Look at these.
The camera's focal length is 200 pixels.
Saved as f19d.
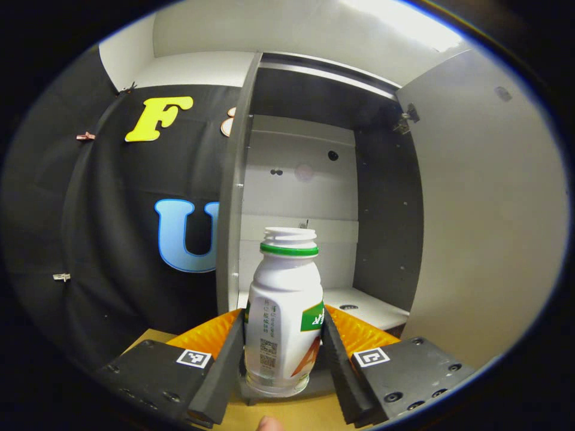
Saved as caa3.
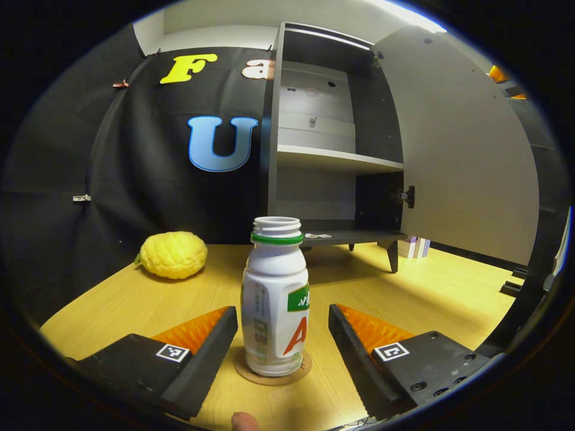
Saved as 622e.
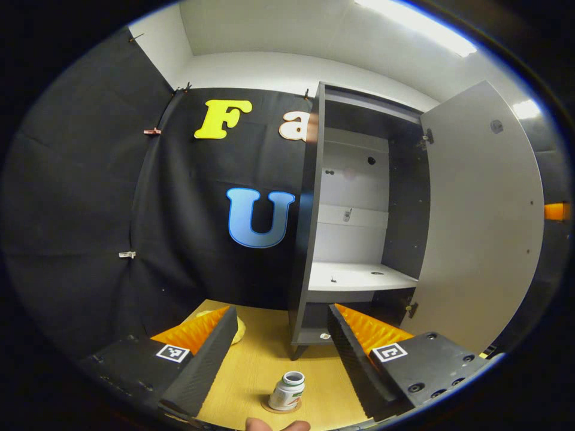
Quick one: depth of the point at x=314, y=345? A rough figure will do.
The estimated depth of the point at x=314, y=345 from the camera is 21 inches.

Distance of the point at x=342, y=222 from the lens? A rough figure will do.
From the viewpoint of this photo, the point at x=342, y=222 is 28 inches away.

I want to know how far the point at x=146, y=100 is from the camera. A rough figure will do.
By my estimate, the point at x=146, y=100 is 23 inches from the camera.

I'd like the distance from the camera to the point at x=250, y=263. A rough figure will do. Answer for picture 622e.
Seen from the camera, the point at x=250, y=263 lies at a depth of 33 inches.

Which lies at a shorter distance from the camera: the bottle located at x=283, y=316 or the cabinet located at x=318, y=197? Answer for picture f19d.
From the camera's viewpoint, the closer of the bottle located at x=283, y=316 and the cabinet located at x=318, y=197 is the bottle.

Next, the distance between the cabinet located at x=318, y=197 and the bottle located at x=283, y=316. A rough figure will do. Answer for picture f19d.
The 3D distance between the cabinet located at x=318, y=197 and the bottle located at x=283, y=316 comes to 19 inches.

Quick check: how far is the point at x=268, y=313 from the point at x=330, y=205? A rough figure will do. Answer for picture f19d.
The actual distance between the point at x=268, y=313 and the point at x=330, y=205 is close to 19 inches.

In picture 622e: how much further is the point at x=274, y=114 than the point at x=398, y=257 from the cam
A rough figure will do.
Depth-wise, the point at x=274, y=114 exceeds the point at x=398, y=257 by 13 inches.

